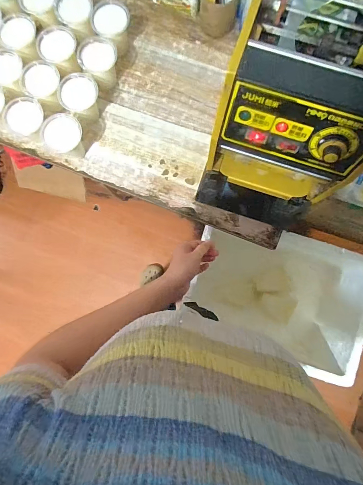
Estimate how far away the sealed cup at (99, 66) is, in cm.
71.3
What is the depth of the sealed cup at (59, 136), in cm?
69.4
